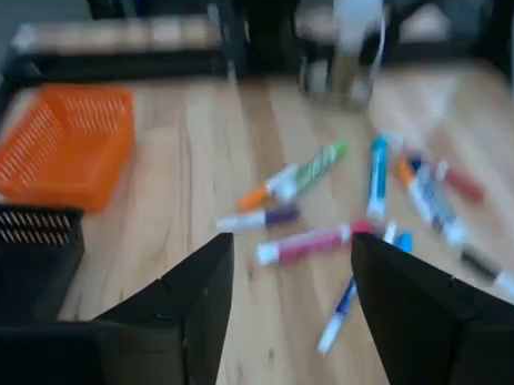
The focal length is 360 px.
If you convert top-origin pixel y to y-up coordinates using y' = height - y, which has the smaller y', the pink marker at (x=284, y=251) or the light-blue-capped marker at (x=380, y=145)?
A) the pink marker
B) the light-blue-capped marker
A
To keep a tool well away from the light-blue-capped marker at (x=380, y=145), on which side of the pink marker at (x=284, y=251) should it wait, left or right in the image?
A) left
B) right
A
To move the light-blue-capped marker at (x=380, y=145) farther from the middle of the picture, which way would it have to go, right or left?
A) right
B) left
A
